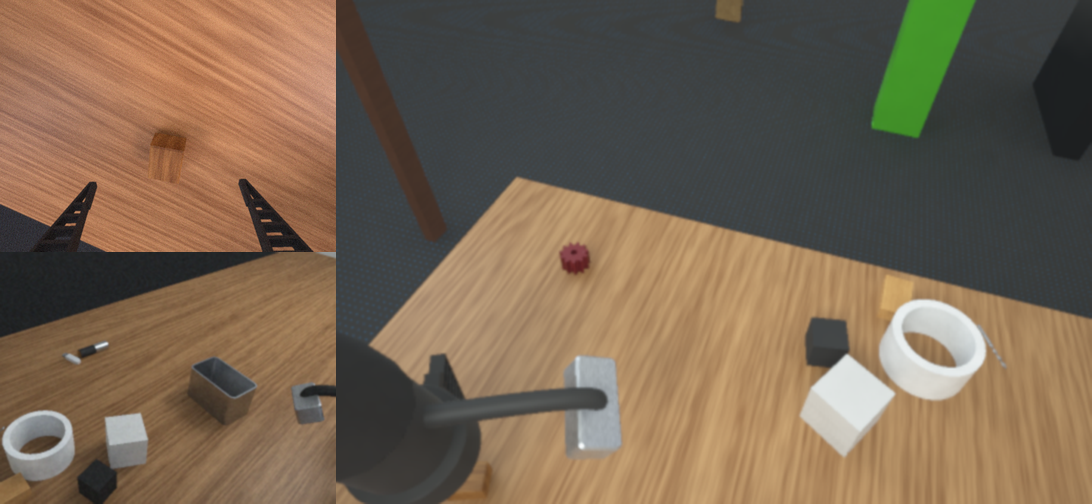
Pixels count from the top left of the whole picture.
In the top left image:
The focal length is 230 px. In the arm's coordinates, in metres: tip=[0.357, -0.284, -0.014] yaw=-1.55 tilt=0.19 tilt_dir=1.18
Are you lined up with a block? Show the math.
Block: at (166, 157)
Where the gripper would land: (173, 159)
Offset right in the picture ≈ -0.005 m
Offset up in the picture ≈ 0.001 m
Picture right, in the arm's axes = (cos(yaw), sin(yaw)) = (cos(-1.55), sin(-1.55)) = (0.021, -1.000)
Picture up, in the arm's axes = (-sin(yaw), cos(yaw)) = (1.000, 0.021)
Move = offset right × picture right + offset up × picture up = -0.005 × (0.021, -1.000) + 0.001 × (1.000, 0.021) = (0.001, 0.005) m
Target = tip + move = (0.357, -0.284) + (0.001, 0.005) = (0.358, -0.279) m
Distance to move = √(0.001² + 0.005²) = 0.005 m
Lined up (within 0.02 m)? 0.005 < 0.02, so yes
